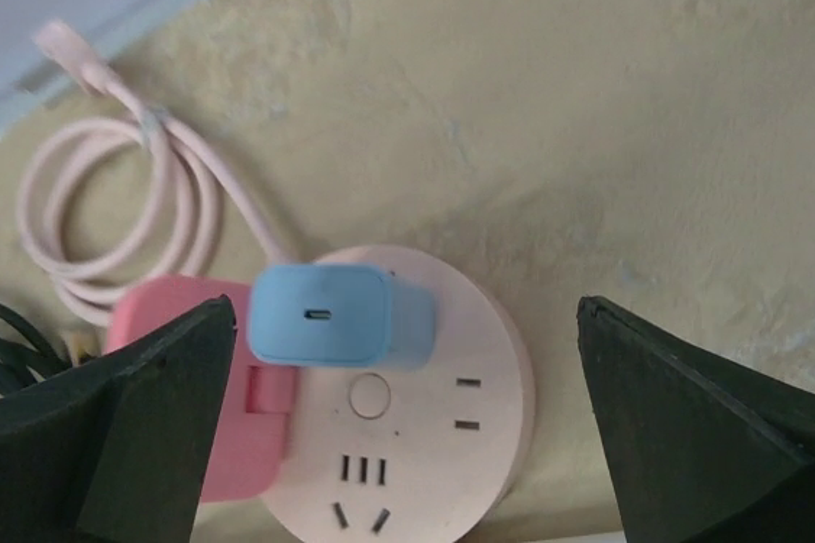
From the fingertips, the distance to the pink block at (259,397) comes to 7.4cm.
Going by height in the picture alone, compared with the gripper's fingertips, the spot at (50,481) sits lower.
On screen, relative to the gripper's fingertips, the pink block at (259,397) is lower.
